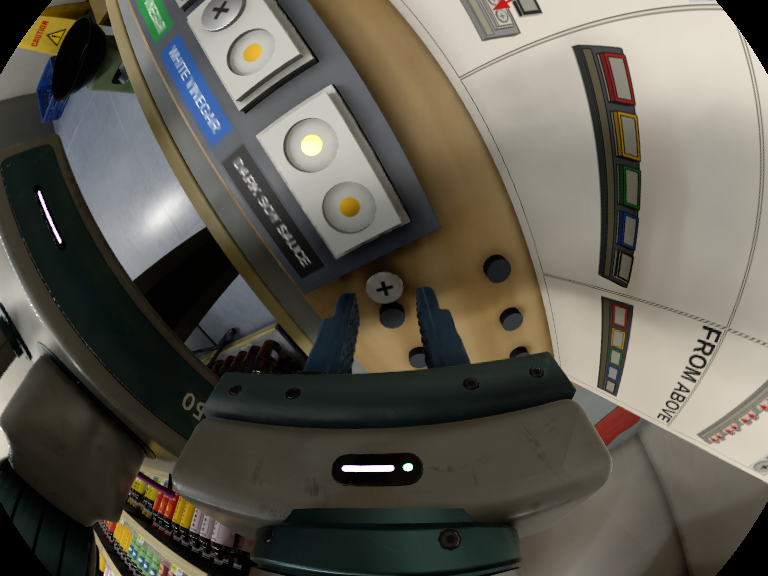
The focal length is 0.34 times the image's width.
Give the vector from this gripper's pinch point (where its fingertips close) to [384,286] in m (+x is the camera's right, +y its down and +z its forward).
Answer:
(-0.002, -0.011, 0.009)

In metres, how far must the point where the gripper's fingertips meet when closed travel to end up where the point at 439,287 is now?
0.041

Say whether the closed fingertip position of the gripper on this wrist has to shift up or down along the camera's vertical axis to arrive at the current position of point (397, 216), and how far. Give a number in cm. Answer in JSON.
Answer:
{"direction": "up", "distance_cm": 4.4}

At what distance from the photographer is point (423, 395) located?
6.5cm

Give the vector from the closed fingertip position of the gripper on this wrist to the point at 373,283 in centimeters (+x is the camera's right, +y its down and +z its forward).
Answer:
(-0.9, -1.3, 0.8)

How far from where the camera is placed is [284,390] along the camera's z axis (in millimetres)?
70

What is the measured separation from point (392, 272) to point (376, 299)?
2.3cm

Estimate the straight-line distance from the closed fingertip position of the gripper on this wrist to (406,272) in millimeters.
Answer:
26

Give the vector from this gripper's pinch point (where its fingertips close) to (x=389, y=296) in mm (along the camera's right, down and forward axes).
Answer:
(2, -4, 13)

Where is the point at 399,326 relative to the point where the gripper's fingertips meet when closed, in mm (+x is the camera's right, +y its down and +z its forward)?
(9, 17, 23)

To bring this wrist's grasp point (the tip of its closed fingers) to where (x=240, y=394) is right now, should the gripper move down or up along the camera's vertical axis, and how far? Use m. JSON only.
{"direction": "down", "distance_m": 0.023}

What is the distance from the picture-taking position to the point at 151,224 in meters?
1.009

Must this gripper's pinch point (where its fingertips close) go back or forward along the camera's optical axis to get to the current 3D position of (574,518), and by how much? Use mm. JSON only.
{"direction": "forward", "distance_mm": 265}

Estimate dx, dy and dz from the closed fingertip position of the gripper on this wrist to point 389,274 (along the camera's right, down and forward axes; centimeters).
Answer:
(0.2, -1.9, 0.5)

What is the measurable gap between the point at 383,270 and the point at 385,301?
23 millimetres

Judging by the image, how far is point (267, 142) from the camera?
0.100m

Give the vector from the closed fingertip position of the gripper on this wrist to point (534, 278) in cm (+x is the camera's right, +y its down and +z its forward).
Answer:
(11.0, -1.7, 1.2)

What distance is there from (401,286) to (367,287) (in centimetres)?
2.2

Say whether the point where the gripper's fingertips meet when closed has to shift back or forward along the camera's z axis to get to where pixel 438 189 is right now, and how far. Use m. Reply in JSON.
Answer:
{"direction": "back", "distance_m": 0.019}

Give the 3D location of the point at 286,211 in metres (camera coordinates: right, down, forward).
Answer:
(-0.052, -0.041, 0.130)
